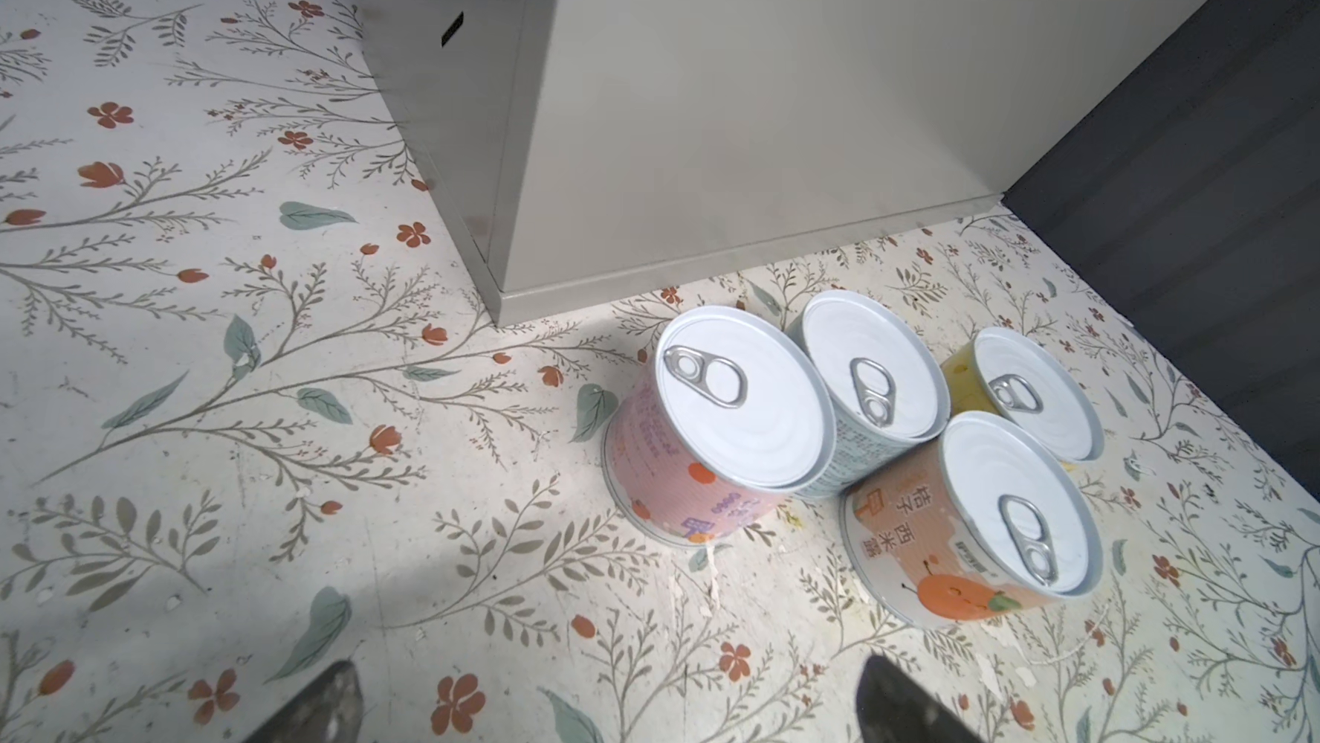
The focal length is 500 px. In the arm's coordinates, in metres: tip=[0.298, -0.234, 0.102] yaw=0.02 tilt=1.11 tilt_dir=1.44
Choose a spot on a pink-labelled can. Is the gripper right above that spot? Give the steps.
Pink-labelled can: pixel (718, 439)
Spot straight below the gripper: (522, 732)
Offset right in the image ≈ 0.050 m
Offset up in the image ≈ 0.076 m
Image right, in the arm's axes = (cos(yaw), sin(yaw)) = (cos(0.02), sin(0.02)) = (1.000, 0.020)
Image up, in the arm's axes = (-sin(yaw), cos(yaw)) = (-0.020, 1.000)
Move = offset right * image right + offset up * image up = 0.050 * (1.000, 0.020) + 0.076 * (-0.020, 1.000) = (0.048, 0.077) m
Goal = tip + move = (0.298, -0.234) + (0.048, 0.077) = (0.346, -0.157) m
Distance to move = sqrt(0.048^2 + 0.077^2) = 0.091 m
Lined up (within 0.02 m)? 0.091 >= 0.02, so no
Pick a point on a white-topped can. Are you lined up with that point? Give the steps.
White-topped can: pixel (881, 373)
Spot straight below the gripper: (522, 732)
Offset right in the image ≈ 0.136 m
Offset up in the image ≈ 0.122 m
Image right, in the arm's axes = (cos(yaw), sin(yaw)) = (cos(0.02), sin(0.02)) = (1.000, 0.020)
Image up, in the arm's axes = (-sin(yaw), cos(yaw)) = (-0.020, 1.000)
Move = offset right * image right + offset up * image up = 0.136 * (1.000, 0.020) + 0.122 * (-0.020, 1.000) = (0.134, 0.125) m
Goal = tip + move = (0.298, -0.234) + (0.134, 0.125) = (0.432, -0.109) m
Distance to move = sqrt(0.134^2 + 0.125^2) = 0.183 m
Lined up (within 0.02 m)? 0.183 >= 0.02, so no
